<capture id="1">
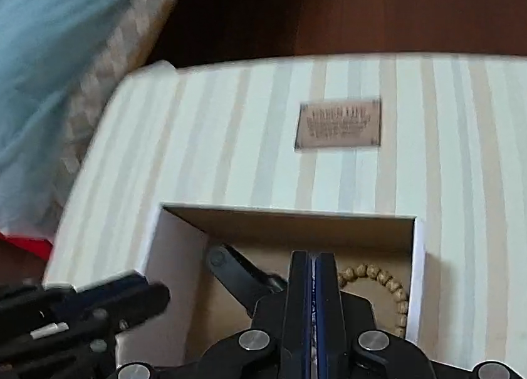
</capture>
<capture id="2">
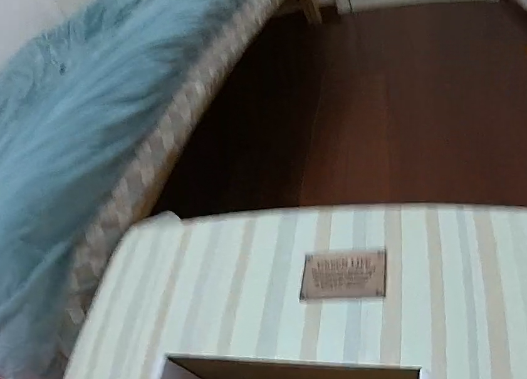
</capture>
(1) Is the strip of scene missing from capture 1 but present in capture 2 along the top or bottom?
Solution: top
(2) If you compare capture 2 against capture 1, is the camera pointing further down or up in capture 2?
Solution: up
